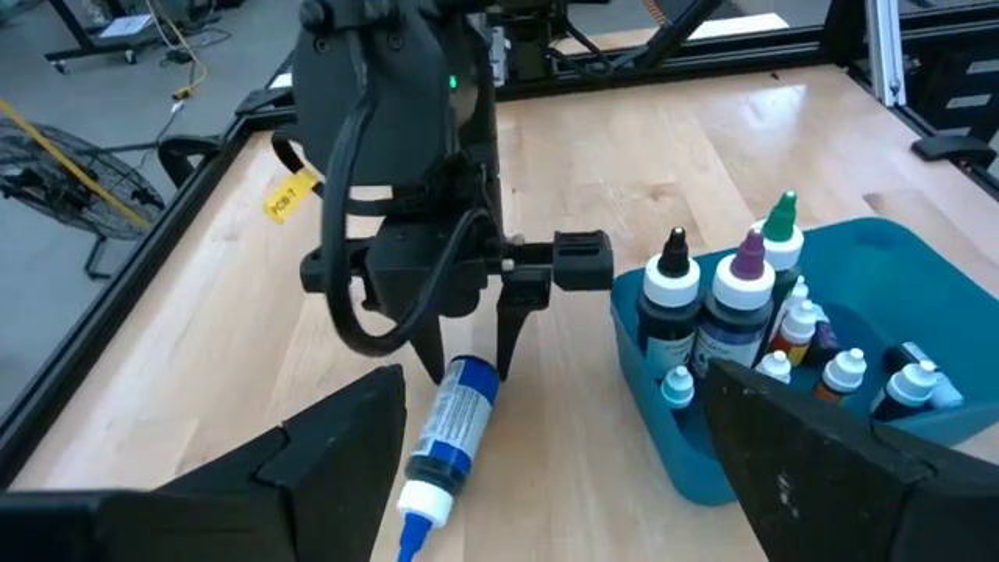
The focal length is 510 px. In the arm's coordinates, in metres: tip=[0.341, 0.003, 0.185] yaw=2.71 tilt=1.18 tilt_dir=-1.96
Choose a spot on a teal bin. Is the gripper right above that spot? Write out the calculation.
Teal bin: pixel (689, 461)
Going straight down, the gripper lands: below the image
Gap right in the image ≈ 0.061 m
Gap up in the image ≈ 0.050 m
Image right, in the arm's axes = (cos(yaw), sin(yaw)) = (cos(2.71), sin(2.71)) = (-0.908, 0.418)
Image up, in the arm's axes = (-sin(yaw), cos(yaw)) = (-0.418, -0.908)
Move = gap right · image right + gap up · image up = 0.061 · (-0.908, 0.418) + 0.050 · (-0.418, -0.908) = (-0.076, -0.020) m
Goal = tip + move = (0.341, 0.003) + (-0.076, -0.020) = (0.265, -0.017) m
Length of the move = √((-0.076)² + (-0.020)²) = 0.079 m
Lined up (within 0.02 m)? 0.079 ≥ 0.02, so no
